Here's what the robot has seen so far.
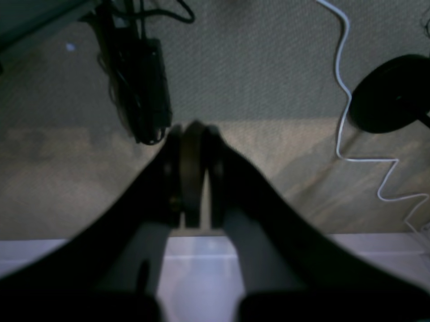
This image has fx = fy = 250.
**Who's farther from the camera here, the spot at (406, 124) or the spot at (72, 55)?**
spot at (406, 124)

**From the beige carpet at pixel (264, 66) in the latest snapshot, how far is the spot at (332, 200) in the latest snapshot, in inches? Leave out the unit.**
24.1

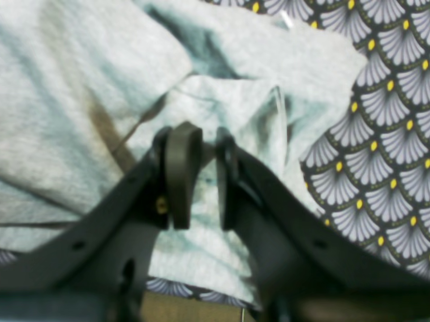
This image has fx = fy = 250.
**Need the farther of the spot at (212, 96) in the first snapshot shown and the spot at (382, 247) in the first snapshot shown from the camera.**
spot at (382, 247) in the first snapshot shown

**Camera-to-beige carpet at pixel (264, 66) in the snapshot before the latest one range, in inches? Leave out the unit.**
23.0

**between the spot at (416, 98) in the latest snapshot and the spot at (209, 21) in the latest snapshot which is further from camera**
spot at (416, 98) in the latest snapshot

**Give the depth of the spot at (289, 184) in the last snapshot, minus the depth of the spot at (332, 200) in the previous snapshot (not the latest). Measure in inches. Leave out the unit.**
-31.0

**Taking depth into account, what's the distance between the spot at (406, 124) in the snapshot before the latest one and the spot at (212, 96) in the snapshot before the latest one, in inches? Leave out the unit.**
22.0

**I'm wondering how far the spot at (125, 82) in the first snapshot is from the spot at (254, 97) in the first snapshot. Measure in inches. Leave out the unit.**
12.4

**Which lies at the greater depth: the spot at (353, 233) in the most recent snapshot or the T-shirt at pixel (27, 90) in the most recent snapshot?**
spot at (353, 233) in the most recent snapshot

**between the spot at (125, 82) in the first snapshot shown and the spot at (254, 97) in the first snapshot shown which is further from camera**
spot at (254, 97) in the first snapshot shown

